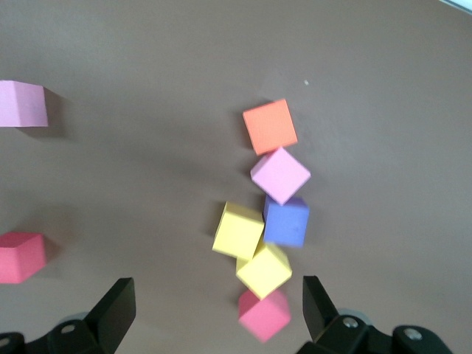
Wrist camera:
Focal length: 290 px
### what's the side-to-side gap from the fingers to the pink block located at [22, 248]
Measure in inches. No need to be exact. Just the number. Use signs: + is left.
13

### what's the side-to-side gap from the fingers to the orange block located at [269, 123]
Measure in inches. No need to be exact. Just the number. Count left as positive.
-2

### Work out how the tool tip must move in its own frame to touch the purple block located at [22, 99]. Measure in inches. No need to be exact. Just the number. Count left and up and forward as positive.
[12, 6, 10]

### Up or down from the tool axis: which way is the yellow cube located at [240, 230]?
down

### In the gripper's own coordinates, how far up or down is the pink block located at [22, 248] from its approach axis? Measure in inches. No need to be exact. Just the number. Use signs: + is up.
-3

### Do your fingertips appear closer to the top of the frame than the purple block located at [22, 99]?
nope

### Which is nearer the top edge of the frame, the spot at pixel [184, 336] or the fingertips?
the fingertips

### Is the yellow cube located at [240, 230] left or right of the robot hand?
right

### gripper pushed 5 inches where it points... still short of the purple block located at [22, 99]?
yep

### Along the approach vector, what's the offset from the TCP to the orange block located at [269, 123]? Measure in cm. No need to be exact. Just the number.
24

